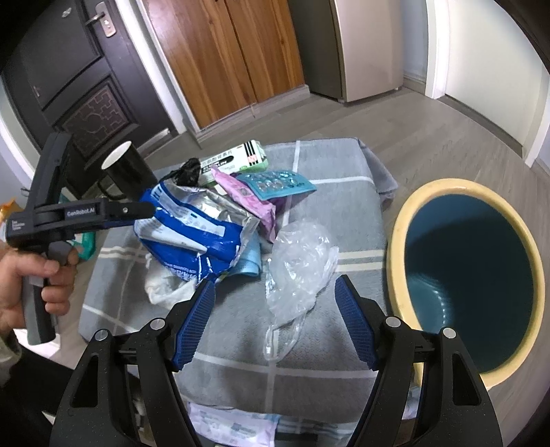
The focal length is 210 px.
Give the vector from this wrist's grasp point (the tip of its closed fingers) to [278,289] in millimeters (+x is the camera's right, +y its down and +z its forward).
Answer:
(1, 20, 56)

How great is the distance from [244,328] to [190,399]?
111mm

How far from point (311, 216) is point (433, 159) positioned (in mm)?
651

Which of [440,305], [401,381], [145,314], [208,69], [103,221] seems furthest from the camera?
[208,69]

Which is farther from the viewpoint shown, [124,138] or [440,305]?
[124,138]

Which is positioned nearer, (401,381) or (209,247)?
(401,381)

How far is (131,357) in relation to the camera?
0.054 metres

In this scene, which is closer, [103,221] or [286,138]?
[103,221]

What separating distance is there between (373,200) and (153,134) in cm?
138.4

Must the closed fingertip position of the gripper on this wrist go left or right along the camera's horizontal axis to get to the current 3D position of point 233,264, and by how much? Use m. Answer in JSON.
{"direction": "left", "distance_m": 0.041}

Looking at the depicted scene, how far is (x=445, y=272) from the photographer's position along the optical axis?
0.314 metres

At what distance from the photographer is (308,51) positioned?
77.5cm

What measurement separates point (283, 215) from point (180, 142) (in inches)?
39.43

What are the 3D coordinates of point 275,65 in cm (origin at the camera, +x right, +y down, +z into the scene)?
(-0.2, -74.3, 76.7)

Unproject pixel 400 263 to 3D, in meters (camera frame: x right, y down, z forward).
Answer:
(0.116, 0.033, 0.169)

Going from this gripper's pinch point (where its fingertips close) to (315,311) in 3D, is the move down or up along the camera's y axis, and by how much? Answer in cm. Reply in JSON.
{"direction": "down", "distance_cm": 4.7}

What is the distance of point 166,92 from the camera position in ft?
2.817

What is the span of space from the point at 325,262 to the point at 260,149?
24.3 centimetres

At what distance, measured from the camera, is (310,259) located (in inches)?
7.04

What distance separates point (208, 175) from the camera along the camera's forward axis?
0.338m

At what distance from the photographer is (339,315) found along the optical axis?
0.186 meters

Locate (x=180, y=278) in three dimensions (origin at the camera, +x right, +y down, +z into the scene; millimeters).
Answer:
(-108, 58, 219)

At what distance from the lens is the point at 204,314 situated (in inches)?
3.72

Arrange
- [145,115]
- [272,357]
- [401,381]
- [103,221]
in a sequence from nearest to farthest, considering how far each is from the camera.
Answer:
1. [401,381]
2. [103,221]
3. [272,357]
4. [145,115]

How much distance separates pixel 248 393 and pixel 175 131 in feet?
4.508

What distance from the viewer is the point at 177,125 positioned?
41.13 inches

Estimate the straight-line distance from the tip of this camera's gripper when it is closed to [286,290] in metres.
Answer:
0.053
